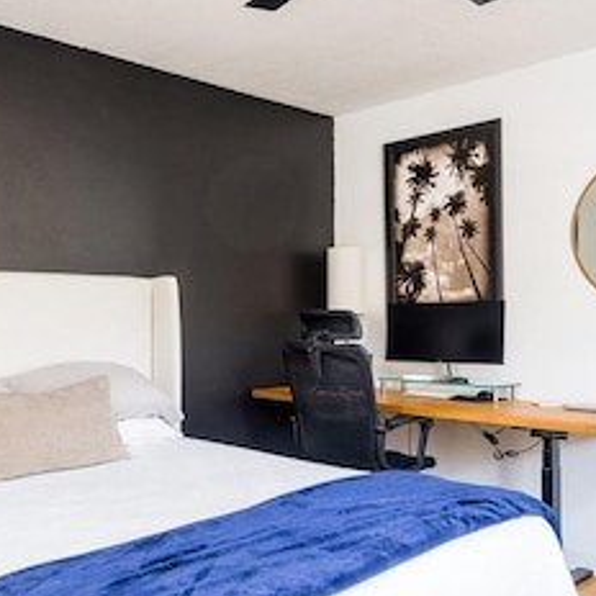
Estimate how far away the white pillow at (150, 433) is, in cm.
303.7
